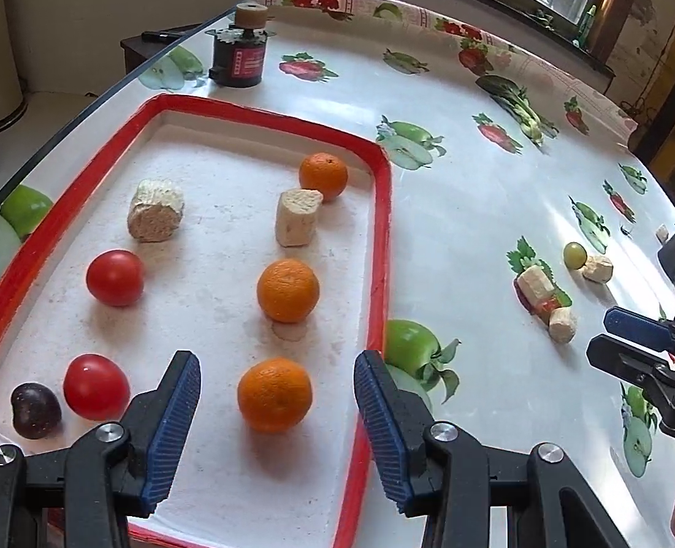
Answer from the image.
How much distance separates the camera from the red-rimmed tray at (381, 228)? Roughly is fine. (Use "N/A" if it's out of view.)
26 centimeters
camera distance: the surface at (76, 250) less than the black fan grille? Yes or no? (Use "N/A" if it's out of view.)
N/A
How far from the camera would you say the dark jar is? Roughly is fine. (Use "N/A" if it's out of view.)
34 centimeters
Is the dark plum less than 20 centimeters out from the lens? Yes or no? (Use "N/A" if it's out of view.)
Yes
